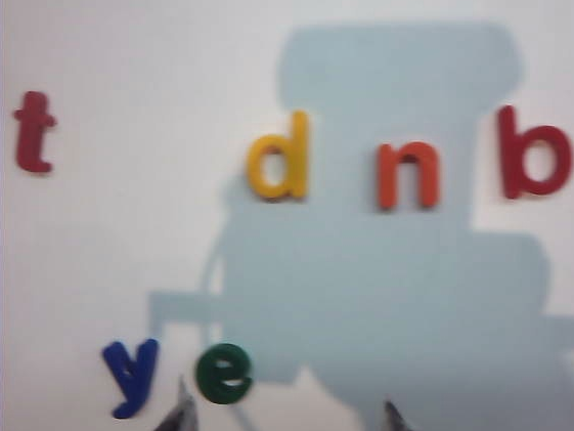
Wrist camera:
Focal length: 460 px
Lateral offset direction of the dark red letter at (515, 144) relative to the TCP: left or right? -> Right.
Approach-axis distance from fingertips to the dark red letter at (515, 144), please. -> 9.0 centimetres in the pointing direction.
